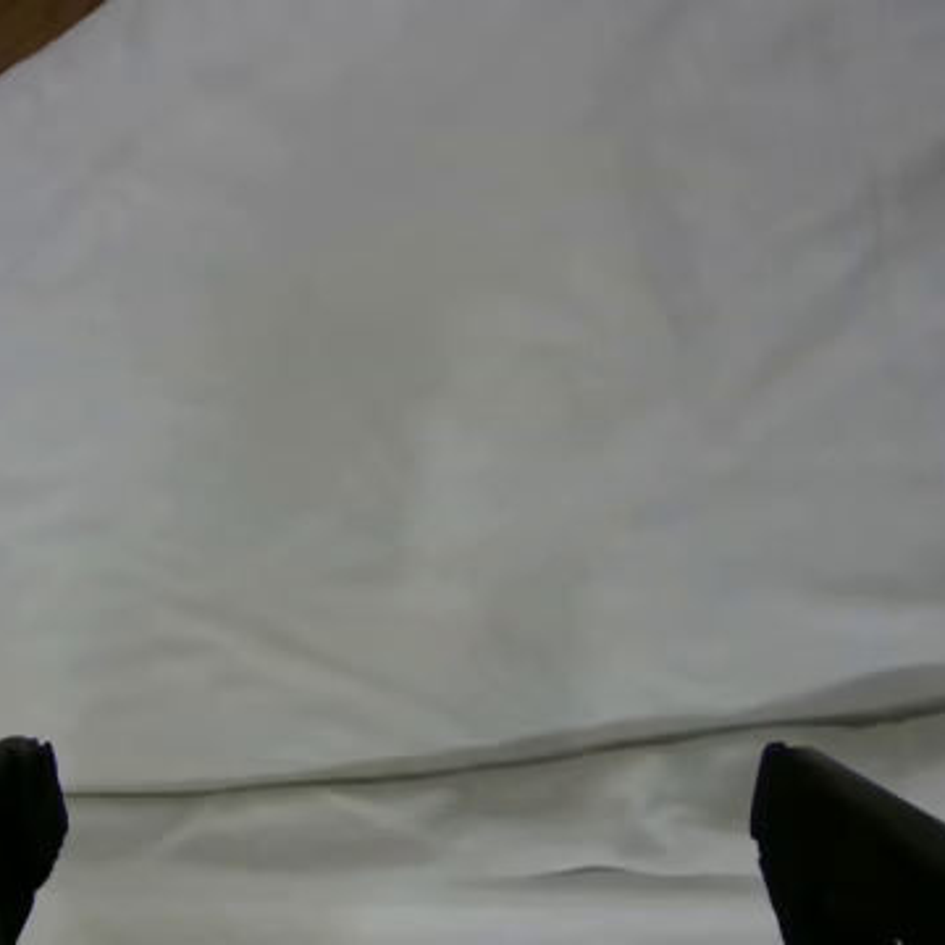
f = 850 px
how much left or right till im lined up with the white cloth at (x=447, y=381)
(in mm)
=> It comes to 10 mm right.
how much further forward from the gripper tips to the white cloth at (x=447, y=381)
(in mm)
=> Roughly 146 mm.
